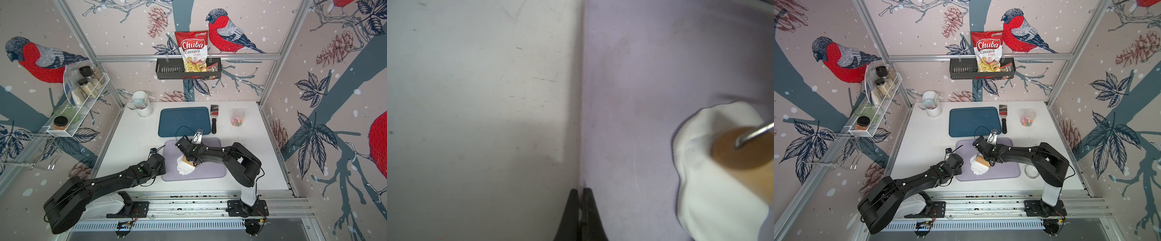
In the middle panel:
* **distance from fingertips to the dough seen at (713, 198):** 4.5 in.
